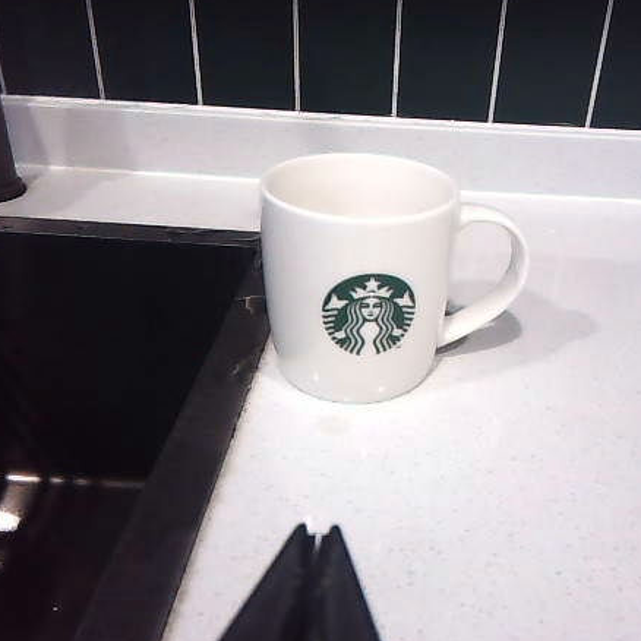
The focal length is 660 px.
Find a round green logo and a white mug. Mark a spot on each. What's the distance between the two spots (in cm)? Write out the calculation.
Round green logo: at (368, 310), depth ≈ 27.3 cm
White mug: at (360, 229), depth ≈ 25.3 cm
Difference across the image ≈ 3.2 cm
Depth difference = 27.3 - 25.3 = 2.0 cm
Total distance = sqrt(difference across the image^2 + depth difference^2) = sqrt(3.2^2 + 2.0^2) = 3.8 cm
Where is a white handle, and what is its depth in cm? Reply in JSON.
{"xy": [477, 313], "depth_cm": 32.8}
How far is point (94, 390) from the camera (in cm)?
47.7
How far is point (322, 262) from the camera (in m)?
0.263
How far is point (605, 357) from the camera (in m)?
0.343
